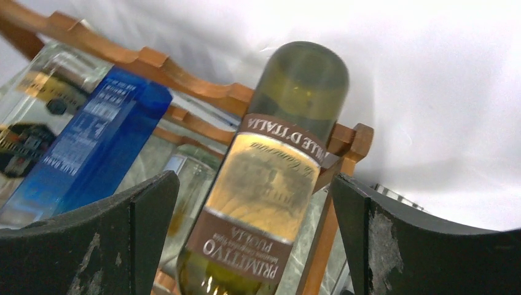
Quick check: fingertips to the rack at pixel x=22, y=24, along the approach axis, how far? (Unit: m)

0.197

Quick check: fingertips to the blue bottle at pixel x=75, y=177, along the approach axis, how far? (Unit: m)

0.062

Say whether the blue bottle is left of the gripper.

Yes

Work out how far left or right the rack is from the claw. (Unit: m) Positive means right.

-0.253

